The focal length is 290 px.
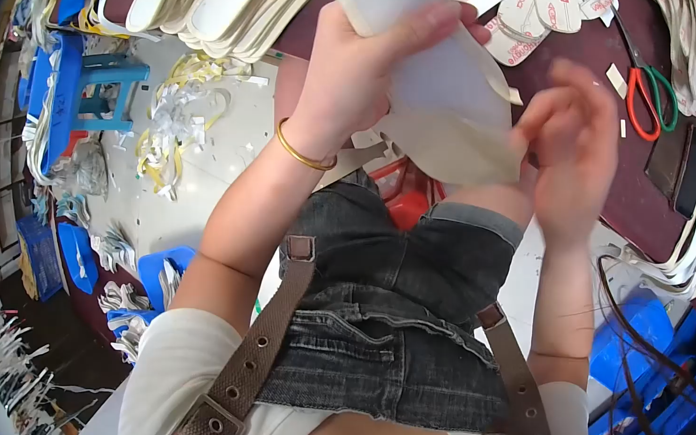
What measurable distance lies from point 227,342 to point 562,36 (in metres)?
0.460

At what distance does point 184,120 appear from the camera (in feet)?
3.683

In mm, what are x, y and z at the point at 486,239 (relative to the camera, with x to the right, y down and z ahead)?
(211, 33, 410)

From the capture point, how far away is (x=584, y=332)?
21.5 centimetres

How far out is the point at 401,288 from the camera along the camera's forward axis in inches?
13.40

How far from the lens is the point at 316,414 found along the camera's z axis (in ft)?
0.506

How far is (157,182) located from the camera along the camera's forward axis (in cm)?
123.1

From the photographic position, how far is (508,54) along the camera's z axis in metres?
0.250

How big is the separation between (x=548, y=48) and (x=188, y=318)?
1.468 feet

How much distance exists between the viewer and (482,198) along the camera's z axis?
0.404m

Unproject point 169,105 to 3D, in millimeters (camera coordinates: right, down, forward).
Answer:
(-822, -500, 1055)

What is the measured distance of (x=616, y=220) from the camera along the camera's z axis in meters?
0.298

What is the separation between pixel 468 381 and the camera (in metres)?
0.178

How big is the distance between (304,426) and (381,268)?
23.3 centimetres

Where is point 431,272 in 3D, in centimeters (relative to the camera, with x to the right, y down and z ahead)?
(10.9, 7.2, 36.6)
